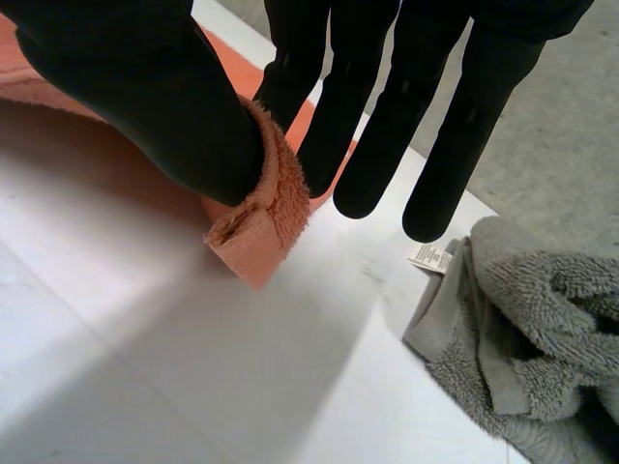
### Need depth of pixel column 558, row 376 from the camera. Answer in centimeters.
It's roughly 19.2 cm from the lens.

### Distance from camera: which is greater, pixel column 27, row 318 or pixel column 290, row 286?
Pixel column 290, row 286 is the farther one.

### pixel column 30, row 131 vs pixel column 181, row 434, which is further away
That would be pixel column 30, row 131.

